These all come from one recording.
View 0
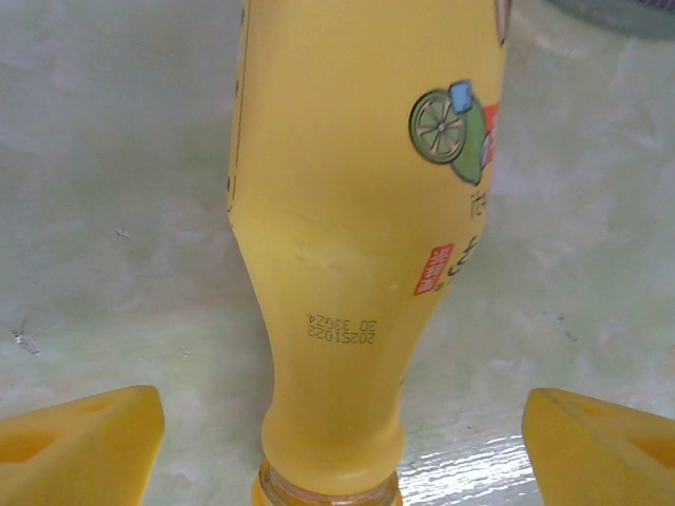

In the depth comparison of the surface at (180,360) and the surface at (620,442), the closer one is the surface at (620,442).
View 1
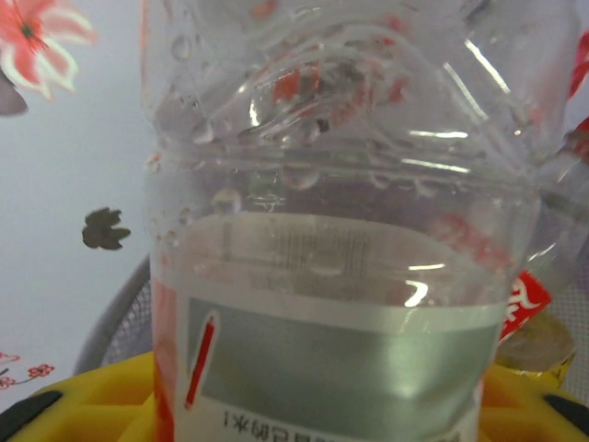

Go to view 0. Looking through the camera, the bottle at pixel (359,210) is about 3 inches away.
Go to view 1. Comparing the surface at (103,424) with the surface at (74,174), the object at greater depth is the surface at (74,174).
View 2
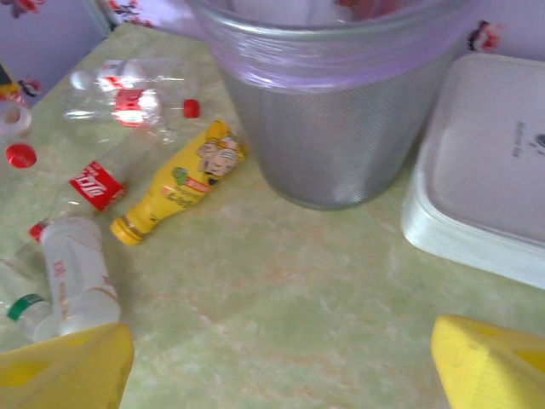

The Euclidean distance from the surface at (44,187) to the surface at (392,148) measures 21 inches.
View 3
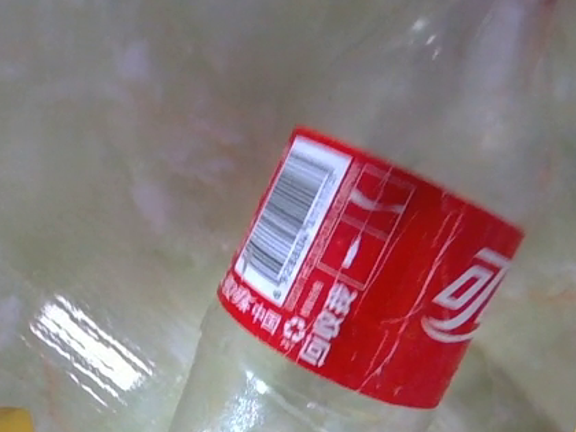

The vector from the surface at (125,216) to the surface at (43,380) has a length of 2 inches.
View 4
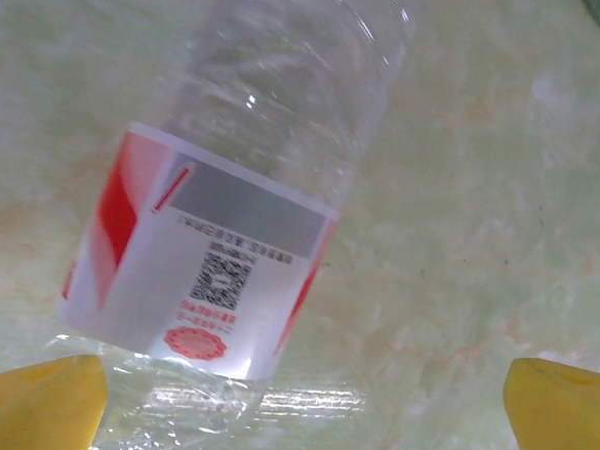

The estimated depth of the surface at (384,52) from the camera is 7 inches.
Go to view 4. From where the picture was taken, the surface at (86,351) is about 6 inches away.
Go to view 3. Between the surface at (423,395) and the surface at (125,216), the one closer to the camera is the surface at (423,395).
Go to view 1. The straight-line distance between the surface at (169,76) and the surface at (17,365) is 12 inches.
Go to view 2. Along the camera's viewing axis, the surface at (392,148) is 14 inches out.
